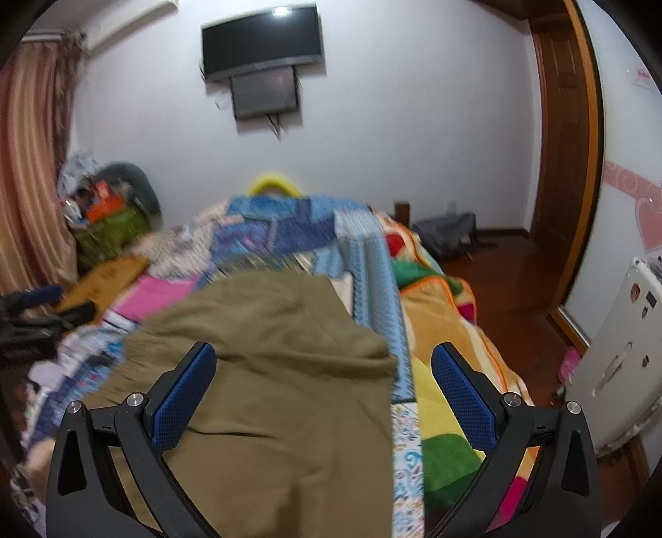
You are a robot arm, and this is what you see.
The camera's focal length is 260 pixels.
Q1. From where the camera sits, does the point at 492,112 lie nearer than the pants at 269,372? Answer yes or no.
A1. no

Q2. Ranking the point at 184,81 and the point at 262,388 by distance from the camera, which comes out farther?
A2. the point at 184,81

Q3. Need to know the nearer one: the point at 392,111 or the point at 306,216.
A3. the point at 306,216

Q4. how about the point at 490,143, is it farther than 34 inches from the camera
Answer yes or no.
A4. yes

